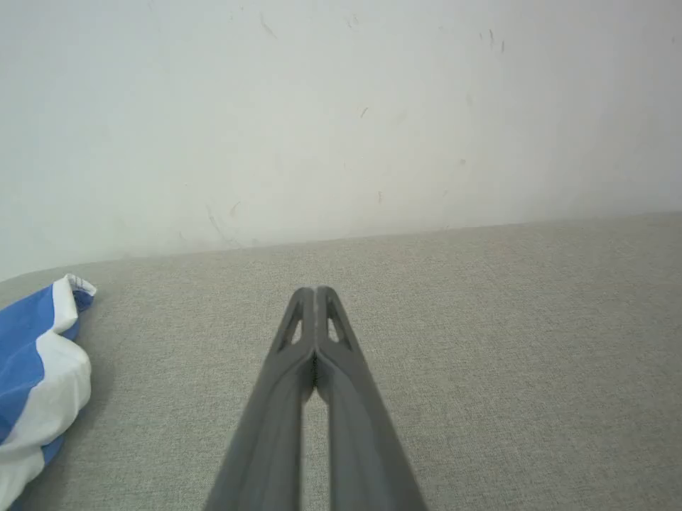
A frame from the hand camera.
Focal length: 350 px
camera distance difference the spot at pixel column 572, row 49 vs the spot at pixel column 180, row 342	6.7 inches
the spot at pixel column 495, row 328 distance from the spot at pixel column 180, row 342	10.1 inches
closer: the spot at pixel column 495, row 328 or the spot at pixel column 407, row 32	the spot at pixel column 495, row 328
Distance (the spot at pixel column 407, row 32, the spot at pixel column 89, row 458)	20.2 inches
